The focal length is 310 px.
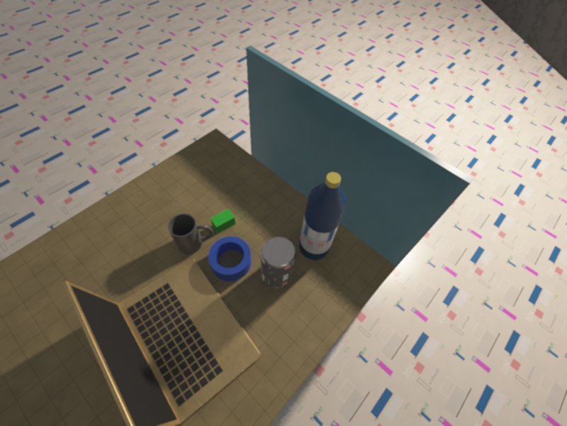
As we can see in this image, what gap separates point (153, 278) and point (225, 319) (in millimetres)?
228

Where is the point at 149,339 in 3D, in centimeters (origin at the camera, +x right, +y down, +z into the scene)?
(-31.5, 29.8, 74.1)

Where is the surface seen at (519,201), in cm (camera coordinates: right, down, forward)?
(138.8, -6.9, 185.0)

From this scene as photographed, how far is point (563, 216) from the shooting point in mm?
1804

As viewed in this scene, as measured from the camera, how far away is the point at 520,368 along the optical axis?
1349 millimetres

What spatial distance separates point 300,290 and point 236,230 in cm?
25.8

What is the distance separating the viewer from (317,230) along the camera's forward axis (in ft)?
2.47

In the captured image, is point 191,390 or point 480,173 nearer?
point 191,390

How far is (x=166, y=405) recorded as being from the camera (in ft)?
2.13

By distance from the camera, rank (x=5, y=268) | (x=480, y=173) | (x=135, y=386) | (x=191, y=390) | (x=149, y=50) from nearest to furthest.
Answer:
1. (x=135, y=386)
2. (x=191, y=390)
3. (x=5, y=268)
4. (x=480, y=173)
5. (x=149, y=50)

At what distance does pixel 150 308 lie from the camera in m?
0.78

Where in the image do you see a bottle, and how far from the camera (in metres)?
(322,217), 0.703 metres

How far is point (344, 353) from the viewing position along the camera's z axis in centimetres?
134.4

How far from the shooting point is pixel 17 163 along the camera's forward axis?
180.9 centimetres

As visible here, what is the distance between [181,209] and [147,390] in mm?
497

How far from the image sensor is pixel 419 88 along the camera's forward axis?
2.40m

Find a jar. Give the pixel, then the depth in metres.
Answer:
(278, 261), 0.727 metres

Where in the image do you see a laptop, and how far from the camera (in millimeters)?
[164, 345], 736 millimeters

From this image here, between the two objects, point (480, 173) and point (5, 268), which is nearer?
point (5, 268)

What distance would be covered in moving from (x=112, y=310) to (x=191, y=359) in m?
0.21
